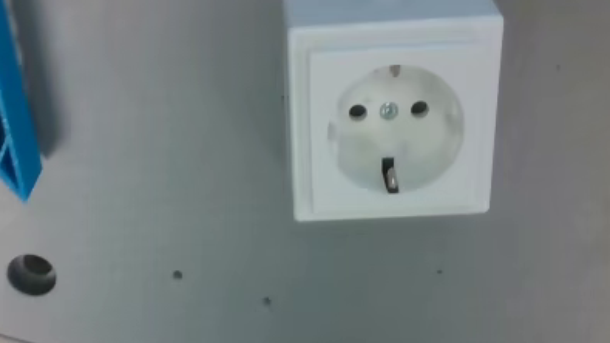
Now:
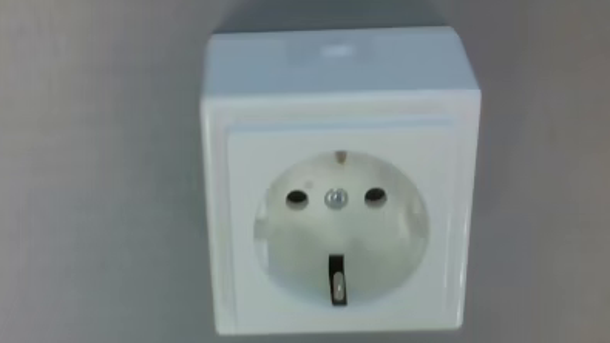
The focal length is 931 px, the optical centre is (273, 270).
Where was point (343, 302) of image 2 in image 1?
[396, 190]
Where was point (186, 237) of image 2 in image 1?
[260, 157]
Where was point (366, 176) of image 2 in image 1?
[413, 91]
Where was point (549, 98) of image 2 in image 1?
[554, 34]
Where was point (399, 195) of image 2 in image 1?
[438, 105]
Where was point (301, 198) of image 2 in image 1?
[361, 112]
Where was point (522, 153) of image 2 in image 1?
[533, 80]
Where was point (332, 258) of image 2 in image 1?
[385, 160]
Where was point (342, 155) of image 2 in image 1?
[396, 69]
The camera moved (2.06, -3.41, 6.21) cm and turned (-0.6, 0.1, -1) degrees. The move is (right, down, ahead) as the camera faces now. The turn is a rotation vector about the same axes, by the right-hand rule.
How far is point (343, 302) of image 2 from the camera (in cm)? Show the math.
In image 1: (396, 190)
Lens distortion: small
With the camera's turn undone = (396, 190) rotated by (0.6, -0.1, 1) degrees = (396, 182)
Disparity in y = 182 - 302 = -120 px
Pixels from centre = 182 - 270 = -88 px
Depth = (focal length · move down - pixels from centre · move ahead) / disparity = (931 · (-3.41) - (-88) · 6.21) / (-120) = (-3174.71 - (-546.48)) / (-120) = -2628.23 / (-120) = 21.9 cm
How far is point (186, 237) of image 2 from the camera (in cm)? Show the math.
In image 1: (260, 157)
Lens distortion: small
With the camera's turn undone = (260, 157) rotated by (0.6, -0.1, 1) degrees = (260, 147)
Disparity in y = 147 - 237 = -90 px
Pixels from centre = 147 - 270 = -123 px
Depth = (focal length · move down - pixels from centre · move ahead) / disparity = (931 · (-3.41) - (-123) · 6.21) / (-90) = (-3174.71 - (-763.83)) / (-90) = -2410.88 / (-90) = 26.8 cm
